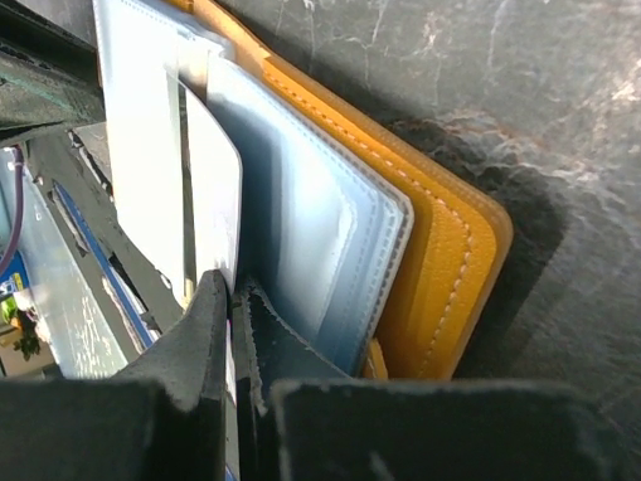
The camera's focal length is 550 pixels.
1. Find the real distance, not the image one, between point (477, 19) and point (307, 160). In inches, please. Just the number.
1.4
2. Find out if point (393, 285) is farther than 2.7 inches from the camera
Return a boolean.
True
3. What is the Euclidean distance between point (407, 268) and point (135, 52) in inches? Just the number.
4.1
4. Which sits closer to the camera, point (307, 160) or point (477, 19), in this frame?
point (477, 19)
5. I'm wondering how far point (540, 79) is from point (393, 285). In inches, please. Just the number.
1.5
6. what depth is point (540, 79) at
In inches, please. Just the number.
2.9
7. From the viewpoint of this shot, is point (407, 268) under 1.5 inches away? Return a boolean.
False
